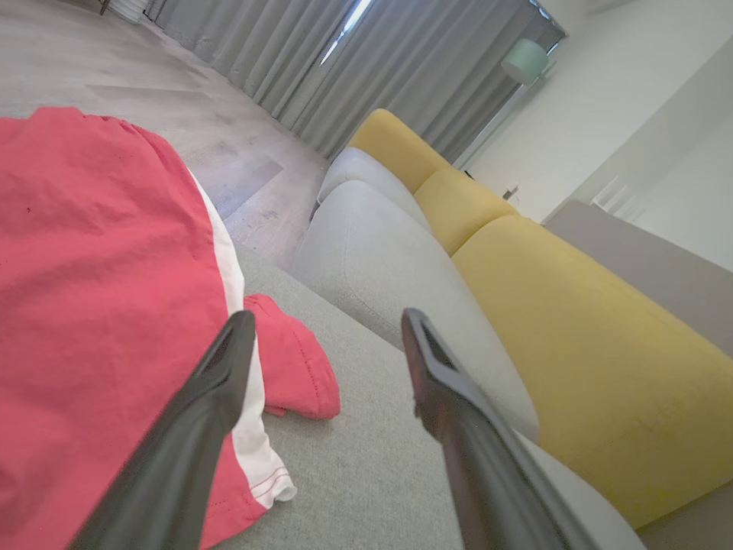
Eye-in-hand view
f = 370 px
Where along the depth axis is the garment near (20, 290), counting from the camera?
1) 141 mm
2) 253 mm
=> 1)
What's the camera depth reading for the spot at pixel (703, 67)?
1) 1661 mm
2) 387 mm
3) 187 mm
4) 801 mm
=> 1)
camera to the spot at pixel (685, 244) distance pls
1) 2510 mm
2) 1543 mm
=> 2)
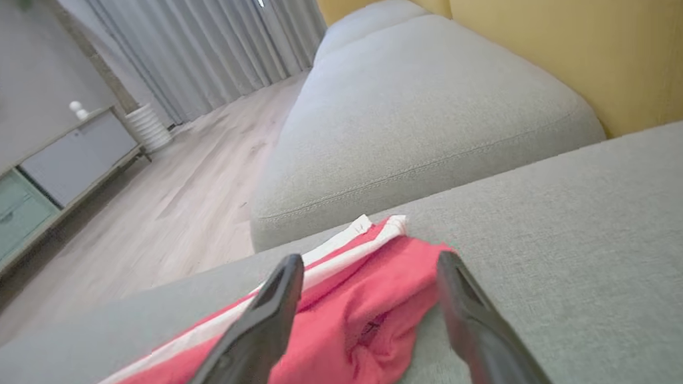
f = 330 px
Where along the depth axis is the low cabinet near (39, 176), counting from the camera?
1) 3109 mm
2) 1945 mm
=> 2)
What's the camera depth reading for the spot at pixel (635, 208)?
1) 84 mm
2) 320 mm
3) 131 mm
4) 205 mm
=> 4)
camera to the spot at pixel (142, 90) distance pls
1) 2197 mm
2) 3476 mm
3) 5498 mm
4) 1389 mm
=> 2)
